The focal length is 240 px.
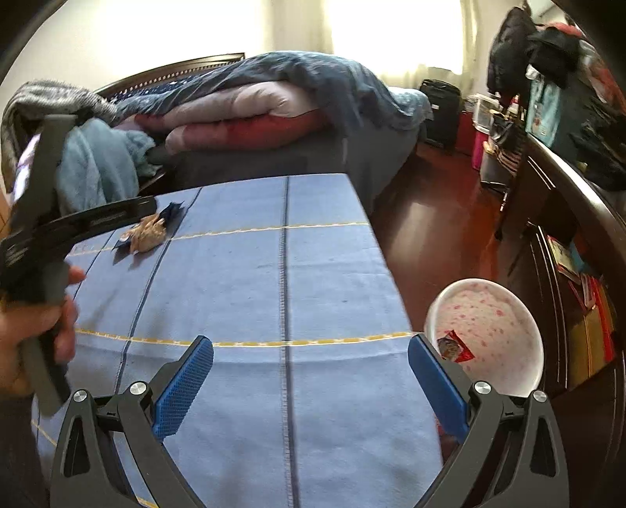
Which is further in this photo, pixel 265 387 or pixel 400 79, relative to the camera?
pixel 400 79

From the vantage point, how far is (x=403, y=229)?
1110 millimetres

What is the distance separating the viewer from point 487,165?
1.364 m

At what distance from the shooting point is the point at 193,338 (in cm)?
19.2

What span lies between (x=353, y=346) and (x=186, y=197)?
37.8 cm

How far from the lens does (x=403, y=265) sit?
37.29 inches

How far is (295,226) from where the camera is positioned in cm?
29.9

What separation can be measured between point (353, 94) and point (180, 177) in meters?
0.627

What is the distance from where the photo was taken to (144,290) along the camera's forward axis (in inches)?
9.15

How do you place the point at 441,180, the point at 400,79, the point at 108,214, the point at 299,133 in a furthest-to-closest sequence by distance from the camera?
the point at 400,79
the point at 441,180
the point at 299,133
the point at 108,214

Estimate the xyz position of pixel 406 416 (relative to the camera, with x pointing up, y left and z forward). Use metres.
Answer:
(-0.109, -0.071, 0.141)

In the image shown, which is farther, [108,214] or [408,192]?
[408,192]

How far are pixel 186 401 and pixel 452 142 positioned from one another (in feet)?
9.141

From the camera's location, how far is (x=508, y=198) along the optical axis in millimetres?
887

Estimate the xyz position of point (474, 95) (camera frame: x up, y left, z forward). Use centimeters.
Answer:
(162.8, -155.2, 139.0)

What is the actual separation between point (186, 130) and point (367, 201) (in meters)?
0.695

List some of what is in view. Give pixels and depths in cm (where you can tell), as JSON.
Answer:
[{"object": "red packet", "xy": [454, 348], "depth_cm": 39.8}, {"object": "white speckled bin", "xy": [489, 309], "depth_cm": 33.7}, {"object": "dark dresser", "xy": [567, 219]}]

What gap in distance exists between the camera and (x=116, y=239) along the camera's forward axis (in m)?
0.314
